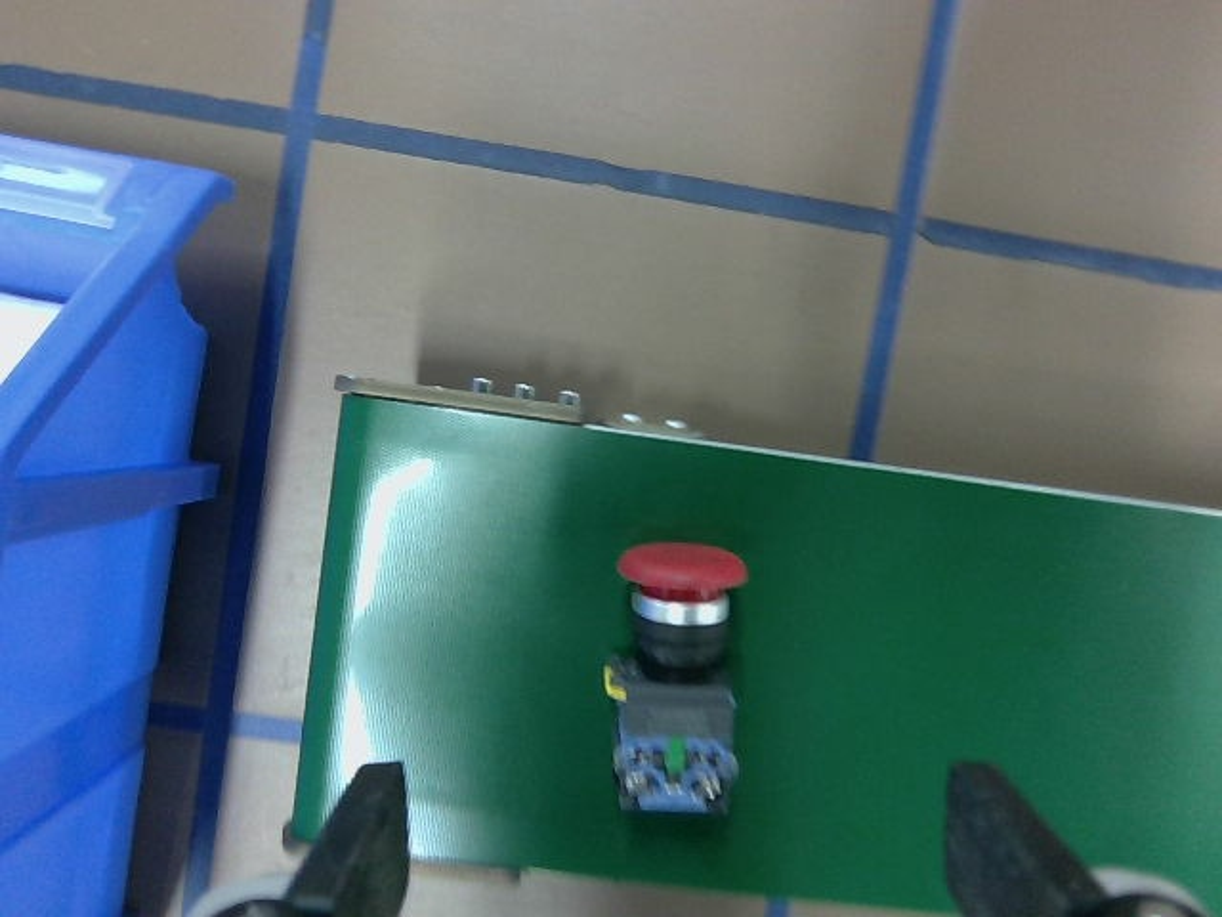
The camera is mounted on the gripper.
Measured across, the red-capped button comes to 1.8 cm.
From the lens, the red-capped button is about 27.9 cm away.
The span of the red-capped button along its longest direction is 4.1 cm.
